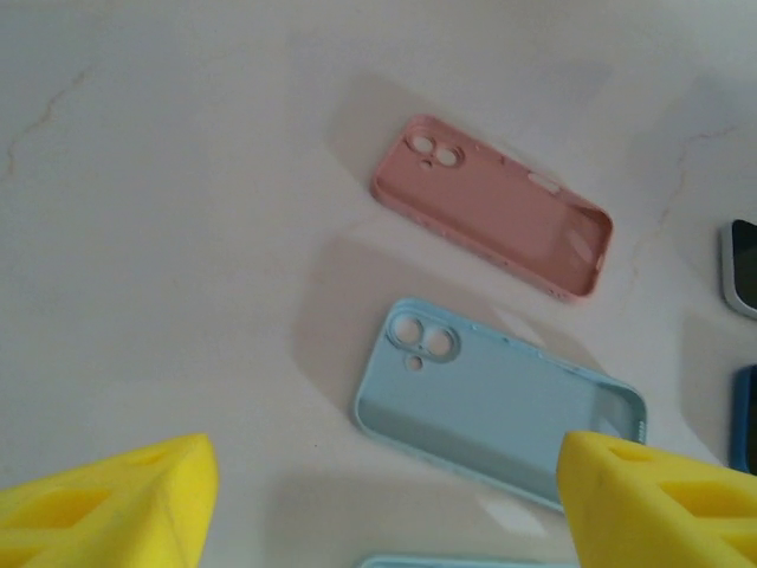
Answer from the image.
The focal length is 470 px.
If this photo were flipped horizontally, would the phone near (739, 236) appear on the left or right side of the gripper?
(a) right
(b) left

(b)

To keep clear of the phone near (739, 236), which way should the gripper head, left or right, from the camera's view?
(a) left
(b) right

(a)

